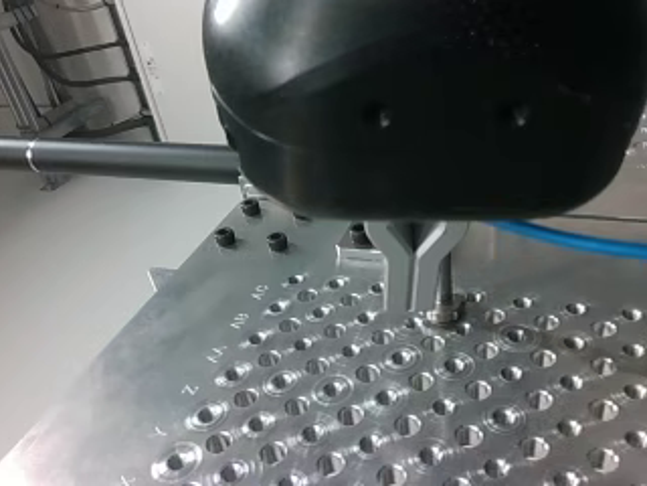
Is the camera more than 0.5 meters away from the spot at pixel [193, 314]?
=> no
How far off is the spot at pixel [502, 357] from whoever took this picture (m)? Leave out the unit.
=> 0.220
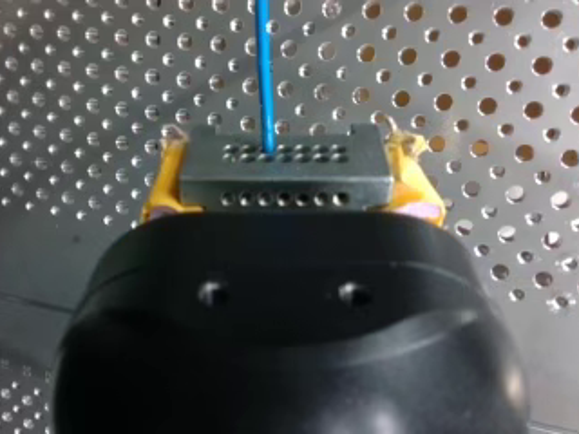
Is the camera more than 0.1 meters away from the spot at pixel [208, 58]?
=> yes
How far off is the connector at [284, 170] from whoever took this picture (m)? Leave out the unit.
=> 0.119
